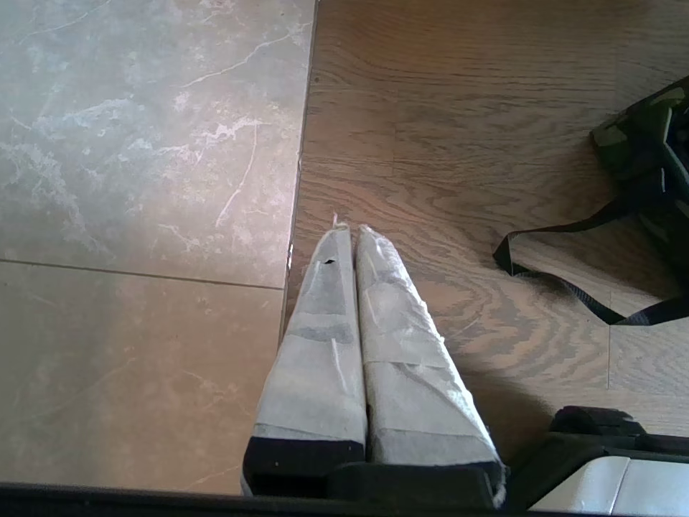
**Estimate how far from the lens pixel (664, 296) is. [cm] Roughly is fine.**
In this image, the depth of pixel (664, 296) is roughly 65 centimetres.

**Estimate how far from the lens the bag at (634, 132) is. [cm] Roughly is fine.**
In this image, the depth of the bag at (634, 132) is roughly 58 centimetres.

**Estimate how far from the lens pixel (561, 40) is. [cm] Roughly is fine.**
In this image, the depth of pixel (561, 40) is roughly 70 centimetres.

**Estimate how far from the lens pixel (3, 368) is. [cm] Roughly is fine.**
In this image, the depth of pixel (3, 368) is roughly 57 centimetres.

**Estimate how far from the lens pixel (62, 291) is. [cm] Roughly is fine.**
In this image, the depth of pixel (62, 291) is roughly 59 centimetres.

